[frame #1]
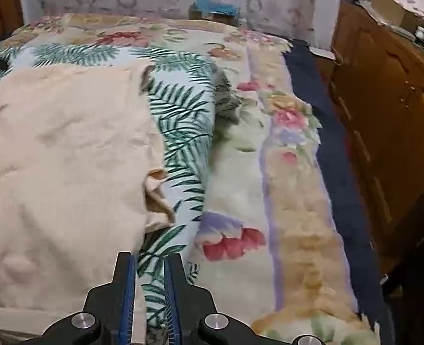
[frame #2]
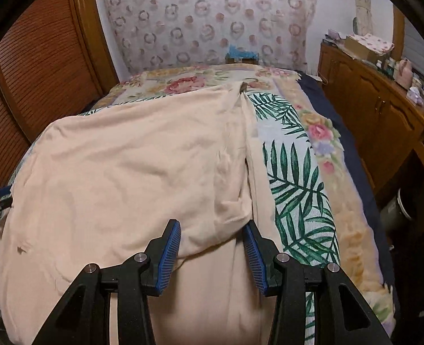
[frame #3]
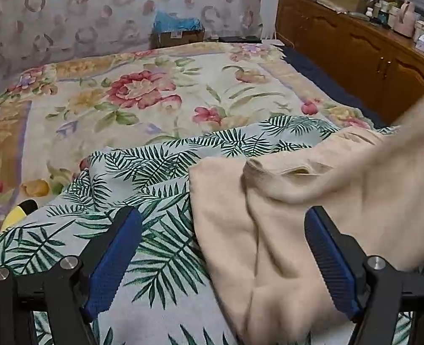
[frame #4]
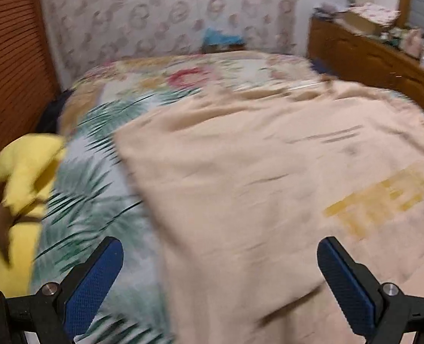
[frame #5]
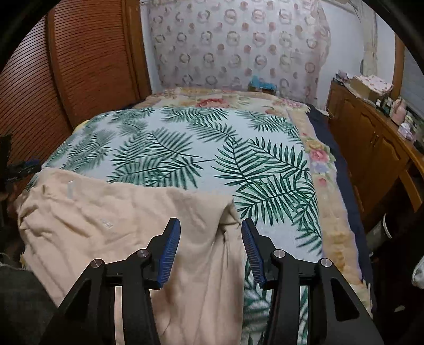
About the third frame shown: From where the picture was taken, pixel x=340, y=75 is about one hundred forty-six centimetres away.
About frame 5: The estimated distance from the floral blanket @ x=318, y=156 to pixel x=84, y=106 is one hundred forty centimetres.
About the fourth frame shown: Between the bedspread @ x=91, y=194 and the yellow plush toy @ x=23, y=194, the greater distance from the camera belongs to the yellow plush toy.
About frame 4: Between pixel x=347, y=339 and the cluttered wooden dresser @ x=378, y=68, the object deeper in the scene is the cluttered wooden dresser @ x=378, y=68.
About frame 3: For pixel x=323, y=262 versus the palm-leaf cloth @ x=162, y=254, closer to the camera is pixel x=323, y=262.
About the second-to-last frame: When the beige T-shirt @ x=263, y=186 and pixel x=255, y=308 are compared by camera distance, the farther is the beige T-shirt @ x=263, y=186.
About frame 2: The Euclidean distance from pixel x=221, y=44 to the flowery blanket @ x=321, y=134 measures one hundred fifty-three centimetres.
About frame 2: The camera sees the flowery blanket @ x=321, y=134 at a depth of sixty centimetres.
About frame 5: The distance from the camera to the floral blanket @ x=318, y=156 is seventy-two centimetres.
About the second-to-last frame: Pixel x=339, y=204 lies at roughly nineteen centimetres from the camera.
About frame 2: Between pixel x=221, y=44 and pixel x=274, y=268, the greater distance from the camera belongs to pixel x=221, y=44.
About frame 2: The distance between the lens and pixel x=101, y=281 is six centimetres.
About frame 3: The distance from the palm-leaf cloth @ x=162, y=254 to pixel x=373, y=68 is one hundred fifty-three centimetres.
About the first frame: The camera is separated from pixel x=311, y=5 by one hundred eighty-six centimetres.
